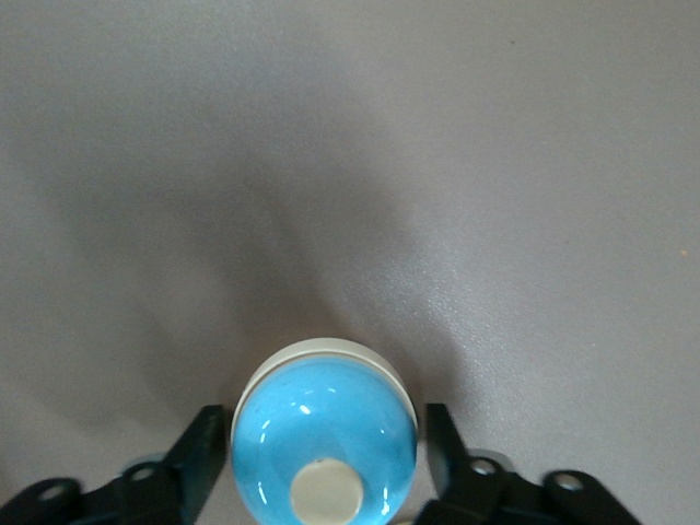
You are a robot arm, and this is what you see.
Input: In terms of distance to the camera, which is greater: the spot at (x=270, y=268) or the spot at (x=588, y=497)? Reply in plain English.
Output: The farther one is the spot at (x=270, y=268).
